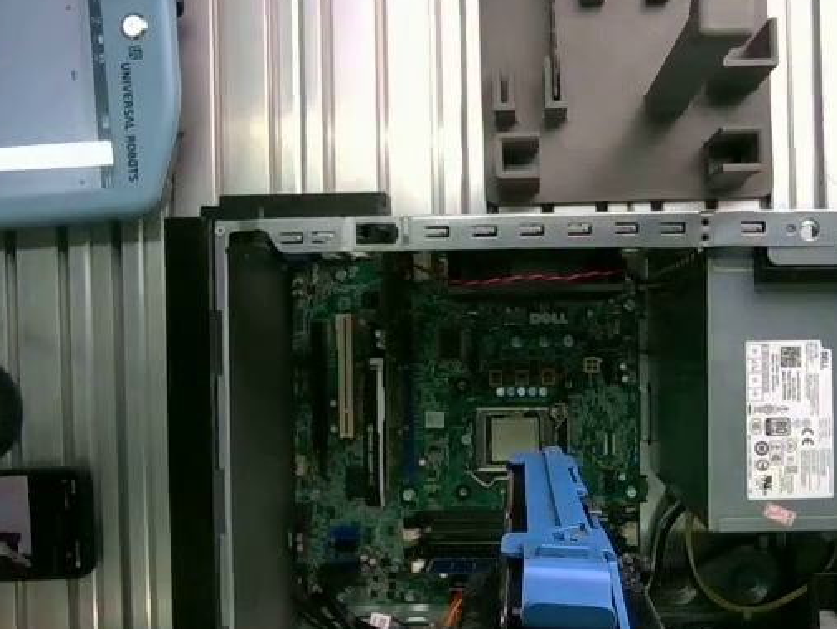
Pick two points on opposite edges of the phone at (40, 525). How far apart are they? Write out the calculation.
Physical size ≈ 7.9 cm
Endpoints: (40, 468), (40, 578)
Size in the image = 578 - 468 = 110 px
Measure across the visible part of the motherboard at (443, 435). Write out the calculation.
Physical size ≈ 24.3 cm
Endpoints: (295, 437), (639, 434)
Size in the image = √((639 - 295)² + (437 - 434)²) = 344 px
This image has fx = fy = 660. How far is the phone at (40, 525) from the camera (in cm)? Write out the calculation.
Depth = focal length × physical size / size in the image = 660 × 7.9 / 110 = 47.4 cm
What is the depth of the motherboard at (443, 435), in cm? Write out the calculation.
Depth = focal length × physical size / size in the image = 660 × 24.3 / 344 = 46.6 cm
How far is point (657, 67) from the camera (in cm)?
46.6
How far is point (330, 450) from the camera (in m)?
0.460
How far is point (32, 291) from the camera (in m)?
0.479
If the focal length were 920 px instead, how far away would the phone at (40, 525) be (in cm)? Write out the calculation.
Depth = focal length × physical size / size in the image = 920 × 7.9 / 110 = 66.1 cm
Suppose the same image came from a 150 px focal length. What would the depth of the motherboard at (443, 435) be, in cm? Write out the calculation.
Depth = focal length × physical size / size in the image = 150 × 24.3 / 344 = 10.6 cm
